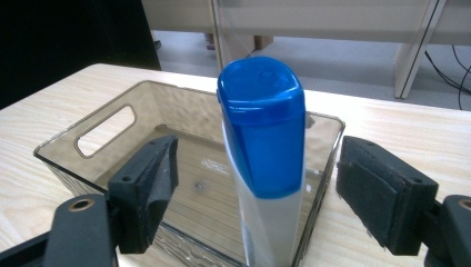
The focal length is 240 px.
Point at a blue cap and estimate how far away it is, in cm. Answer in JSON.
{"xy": [260, 92], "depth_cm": 8.8}
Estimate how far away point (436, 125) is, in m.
0.315
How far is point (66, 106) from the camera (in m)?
0.460
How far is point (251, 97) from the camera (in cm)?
8.7
